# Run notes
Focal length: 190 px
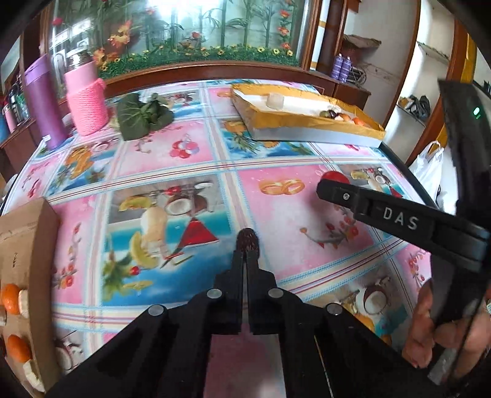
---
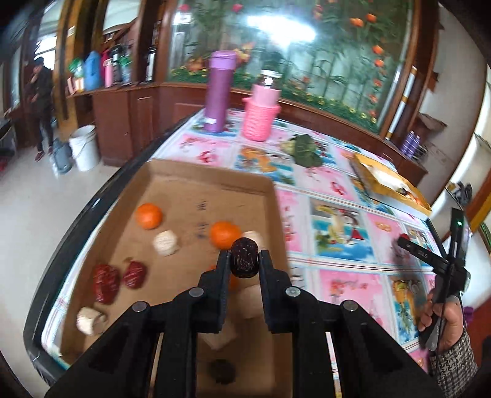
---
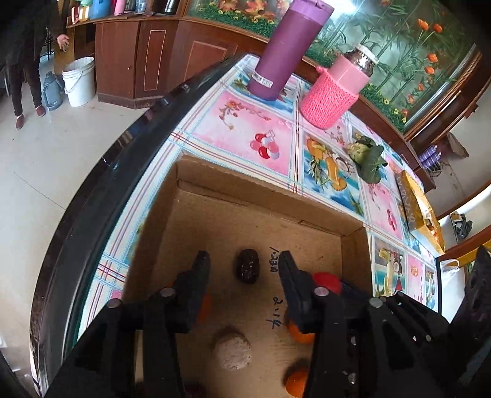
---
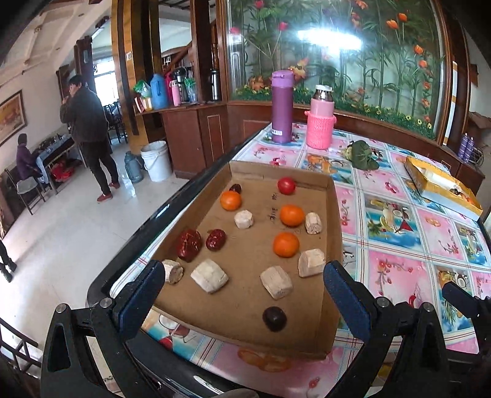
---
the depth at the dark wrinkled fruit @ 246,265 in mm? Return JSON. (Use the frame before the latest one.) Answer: {"estimate_mm": 142}
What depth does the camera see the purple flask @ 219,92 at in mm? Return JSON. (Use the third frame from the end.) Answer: {"estimate_mm": 393}
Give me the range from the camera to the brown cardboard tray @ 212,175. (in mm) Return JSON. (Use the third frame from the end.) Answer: {"estimate_mm": 287}
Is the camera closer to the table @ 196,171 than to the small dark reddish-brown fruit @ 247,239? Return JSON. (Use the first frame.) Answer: {"estimate": false}
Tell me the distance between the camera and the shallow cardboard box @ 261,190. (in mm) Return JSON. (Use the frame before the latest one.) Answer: {"estimate_mm": 156}
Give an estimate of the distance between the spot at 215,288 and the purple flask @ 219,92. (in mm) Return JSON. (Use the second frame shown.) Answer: {"estimate_mm": 445}
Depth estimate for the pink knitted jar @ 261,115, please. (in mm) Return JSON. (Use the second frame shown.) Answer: {"estimate_mm": 416}
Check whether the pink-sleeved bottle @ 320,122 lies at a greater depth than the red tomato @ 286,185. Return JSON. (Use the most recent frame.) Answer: {"estimate": true}
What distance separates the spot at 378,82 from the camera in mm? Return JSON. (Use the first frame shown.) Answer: {"estimate_mm": 976}
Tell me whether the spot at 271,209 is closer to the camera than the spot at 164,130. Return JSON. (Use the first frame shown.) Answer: {"estimate": true}
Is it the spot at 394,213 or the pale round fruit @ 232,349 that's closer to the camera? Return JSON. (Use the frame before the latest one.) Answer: {"estimate": "pale round fruit @ 232,349"}
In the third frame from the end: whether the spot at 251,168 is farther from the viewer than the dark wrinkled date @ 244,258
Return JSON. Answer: {"estimate": true}
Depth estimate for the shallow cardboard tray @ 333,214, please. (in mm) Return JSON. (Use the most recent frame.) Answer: {"estimate_mm": 263}
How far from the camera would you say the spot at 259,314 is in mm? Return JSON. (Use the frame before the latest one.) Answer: {"estimate_mm": 134}
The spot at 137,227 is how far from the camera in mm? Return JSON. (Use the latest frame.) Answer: {"estimate_mm": 1339}
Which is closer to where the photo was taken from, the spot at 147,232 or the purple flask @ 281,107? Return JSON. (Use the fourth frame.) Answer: {"estimate": "spot at 147,232"}
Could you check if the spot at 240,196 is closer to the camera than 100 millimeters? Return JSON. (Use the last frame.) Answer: {"estimate": false}
